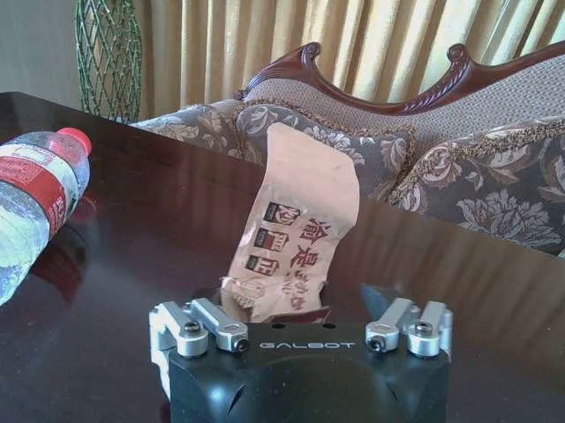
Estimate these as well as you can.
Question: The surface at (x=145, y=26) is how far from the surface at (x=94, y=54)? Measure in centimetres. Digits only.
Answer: 77.0

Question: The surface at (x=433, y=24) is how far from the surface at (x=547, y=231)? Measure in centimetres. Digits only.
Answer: 118.1

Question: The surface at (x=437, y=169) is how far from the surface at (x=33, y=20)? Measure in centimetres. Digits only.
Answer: 245.2

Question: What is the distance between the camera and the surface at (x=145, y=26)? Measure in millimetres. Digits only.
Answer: 2284

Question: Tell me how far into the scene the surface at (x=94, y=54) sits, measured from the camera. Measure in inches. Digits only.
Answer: 65.8

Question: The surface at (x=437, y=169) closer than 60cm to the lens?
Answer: No

